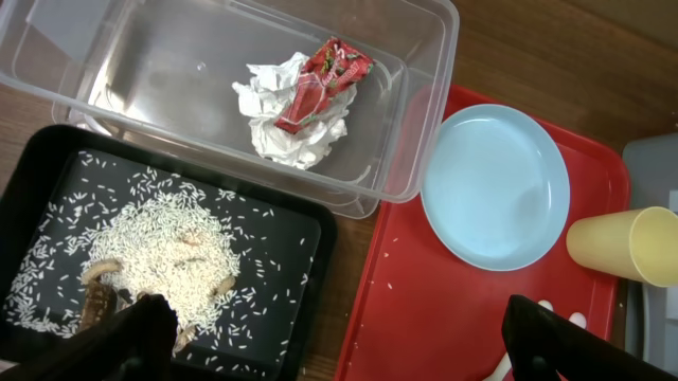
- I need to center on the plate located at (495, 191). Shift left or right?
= right
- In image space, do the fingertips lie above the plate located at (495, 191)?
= no
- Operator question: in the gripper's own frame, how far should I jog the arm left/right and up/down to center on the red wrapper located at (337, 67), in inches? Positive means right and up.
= (-0.1, 1.3)
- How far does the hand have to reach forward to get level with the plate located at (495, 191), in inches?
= 11.2
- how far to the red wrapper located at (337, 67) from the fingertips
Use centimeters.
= 30.3
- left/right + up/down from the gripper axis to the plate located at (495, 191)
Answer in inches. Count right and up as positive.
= (7.1, -4.0)
